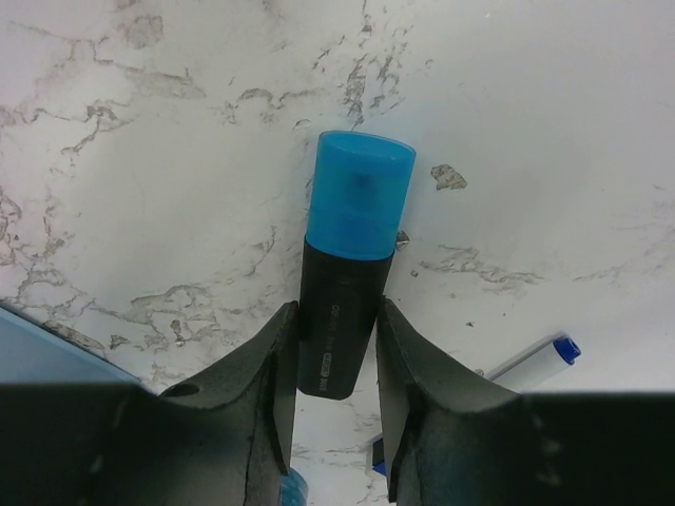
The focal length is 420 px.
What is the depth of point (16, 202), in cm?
14.1
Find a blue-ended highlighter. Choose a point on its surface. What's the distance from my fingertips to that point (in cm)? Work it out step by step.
Where the fingertips would meet: at (338, 306), depth ≈ 14.9 cm
Blue-ended highlighter: at (362, 171), depth ≈ 10.6 cm
Ahead = object depth - fingertip depth = 10.6 - 14.9 = -4.3 cm
Right of the fingertips ≈ 0.6 cm
Down from the fingertips ≈ -4.0 cm
Total distance = sqrt(ahead^2 + right^2 + down^2) = sqrt((-4.3)^2 + 0.6^2 + (-4.0)^2) = 5.9 cm
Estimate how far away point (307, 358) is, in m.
0.15
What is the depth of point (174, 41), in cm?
10.7
